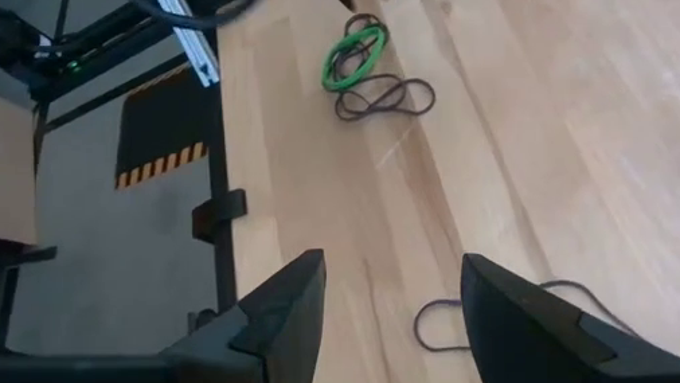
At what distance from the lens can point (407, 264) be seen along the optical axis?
308 mm

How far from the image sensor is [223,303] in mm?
360

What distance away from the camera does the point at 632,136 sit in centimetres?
27.7

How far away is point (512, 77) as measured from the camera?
328 millimetres

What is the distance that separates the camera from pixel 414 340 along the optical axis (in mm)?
287

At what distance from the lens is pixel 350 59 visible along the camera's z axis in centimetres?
40.1

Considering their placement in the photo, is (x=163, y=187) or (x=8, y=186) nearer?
(x=163, y=187)

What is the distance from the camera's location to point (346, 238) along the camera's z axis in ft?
1.10

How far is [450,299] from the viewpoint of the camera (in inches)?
11.29

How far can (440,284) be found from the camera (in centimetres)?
29.4

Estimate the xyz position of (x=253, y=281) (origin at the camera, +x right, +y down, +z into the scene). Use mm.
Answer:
(-70, 73, 356)

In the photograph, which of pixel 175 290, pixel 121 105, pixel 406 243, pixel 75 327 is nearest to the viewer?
pixel 406 243

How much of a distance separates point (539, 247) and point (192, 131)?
5.286 feet

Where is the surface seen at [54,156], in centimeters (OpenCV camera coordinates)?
(-132.1, -16.2, 204.7)

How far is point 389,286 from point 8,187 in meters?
2.17

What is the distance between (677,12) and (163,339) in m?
1.46

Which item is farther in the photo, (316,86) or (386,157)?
(316,86)

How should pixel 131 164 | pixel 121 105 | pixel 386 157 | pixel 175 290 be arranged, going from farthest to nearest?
1. pixel 121 105
2. pixel 131 164
3. pixel 175 290
4. pixel 386 157

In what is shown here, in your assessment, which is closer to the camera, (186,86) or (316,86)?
(316,86)

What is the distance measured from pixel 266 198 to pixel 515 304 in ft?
1.05

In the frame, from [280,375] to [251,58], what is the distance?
436 millimetres

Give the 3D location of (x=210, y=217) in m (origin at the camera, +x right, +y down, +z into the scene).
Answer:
(-0.116, 0.023, 0.396)

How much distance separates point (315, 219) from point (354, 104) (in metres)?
0.11
